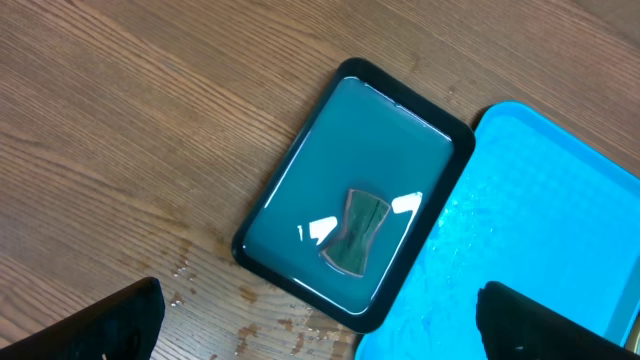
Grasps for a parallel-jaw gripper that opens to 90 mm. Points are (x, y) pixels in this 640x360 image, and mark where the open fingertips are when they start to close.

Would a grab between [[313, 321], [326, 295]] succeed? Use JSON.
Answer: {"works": true}

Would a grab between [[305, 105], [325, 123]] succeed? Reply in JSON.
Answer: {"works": true}

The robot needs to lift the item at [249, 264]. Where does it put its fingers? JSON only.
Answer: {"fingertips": [[411, 137], [445, 102]]}

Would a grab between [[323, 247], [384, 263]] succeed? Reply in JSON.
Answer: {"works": false, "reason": "misses"}

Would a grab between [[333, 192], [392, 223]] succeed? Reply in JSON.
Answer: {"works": true}

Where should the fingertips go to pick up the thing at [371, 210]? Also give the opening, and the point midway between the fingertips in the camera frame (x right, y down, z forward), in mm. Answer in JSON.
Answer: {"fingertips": [[332, 206], [393, 220]], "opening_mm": 77, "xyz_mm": [50, 40, 391]}

